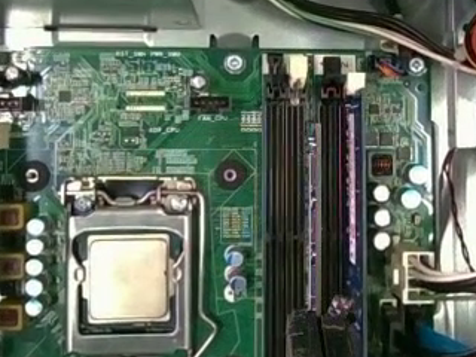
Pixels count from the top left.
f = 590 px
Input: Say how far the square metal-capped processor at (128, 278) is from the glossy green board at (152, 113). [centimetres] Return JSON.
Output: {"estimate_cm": 6.2}
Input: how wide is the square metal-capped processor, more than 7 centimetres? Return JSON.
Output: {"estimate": false}
